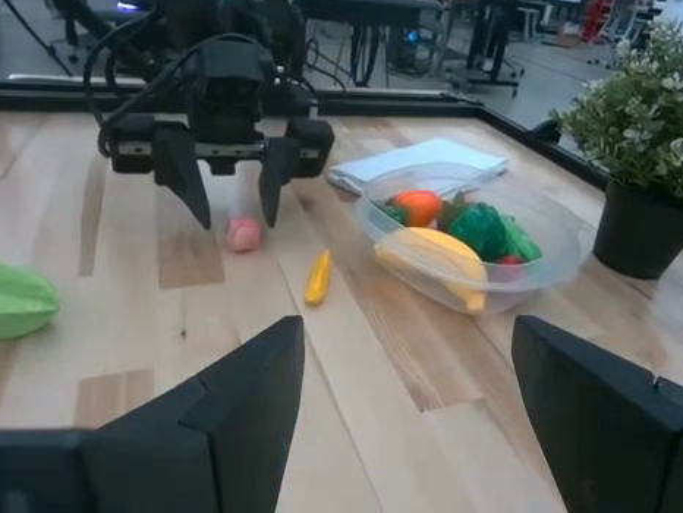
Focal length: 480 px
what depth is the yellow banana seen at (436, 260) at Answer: Roughly 0.334 m.
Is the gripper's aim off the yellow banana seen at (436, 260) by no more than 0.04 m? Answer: No.
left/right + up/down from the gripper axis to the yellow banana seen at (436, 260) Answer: Right 0.039 m, down 0.066 m.
